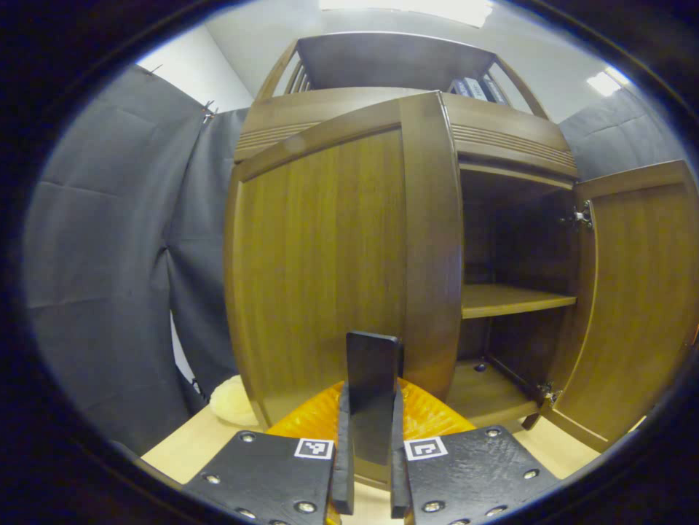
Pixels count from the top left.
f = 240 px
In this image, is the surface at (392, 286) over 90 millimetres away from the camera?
yes
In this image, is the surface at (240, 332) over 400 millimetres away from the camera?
no
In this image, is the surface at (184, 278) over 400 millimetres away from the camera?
yes
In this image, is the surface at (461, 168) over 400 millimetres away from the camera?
no
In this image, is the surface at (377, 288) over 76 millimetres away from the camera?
yes
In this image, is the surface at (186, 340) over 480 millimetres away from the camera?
yes
